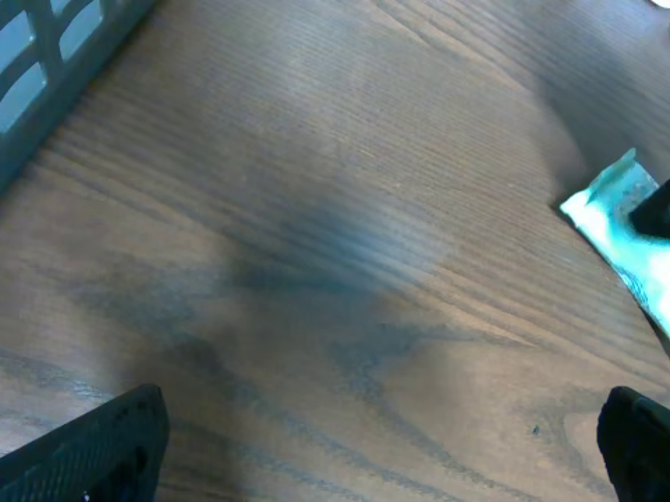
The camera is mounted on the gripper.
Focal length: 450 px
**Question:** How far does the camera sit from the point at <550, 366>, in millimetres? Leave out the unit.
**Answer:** 234

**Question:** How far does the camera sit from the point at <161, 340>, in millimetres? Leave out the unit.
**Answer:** 182

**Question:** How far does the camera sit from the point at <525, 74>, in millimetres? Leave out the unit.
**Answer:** 309

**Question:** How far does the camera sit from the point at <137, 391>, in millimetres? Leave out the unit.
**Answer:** 94

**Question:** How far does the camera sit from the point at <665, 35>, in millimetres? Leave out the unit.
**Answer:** 392

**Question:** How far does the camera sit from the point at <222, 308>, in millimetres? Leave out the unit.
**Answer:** 193

